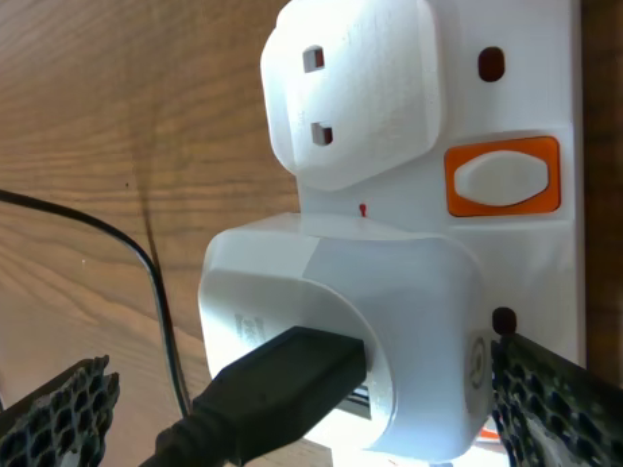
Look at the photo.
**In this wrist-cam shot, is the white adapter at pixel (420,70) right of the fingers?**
yes

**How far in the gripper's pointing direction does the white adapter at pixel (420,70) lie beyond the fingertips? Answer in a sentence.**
Along the gripper's pointing direction, the white adapter at pixel (420,70) lies ahead of the fingertips by 1.0 inches.

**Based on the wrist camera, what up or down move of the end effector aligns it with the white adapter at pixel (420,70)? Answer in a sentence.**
The TCP, moving up or down in the tool frame to center on the white adapter at pixel (420,70), needs to go 2.4 inches up.

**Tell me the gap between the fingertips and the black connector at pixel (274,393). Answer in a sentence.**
The gap from the gripper tips to the black connector at pixel (274,393) is around 1.3 inches.

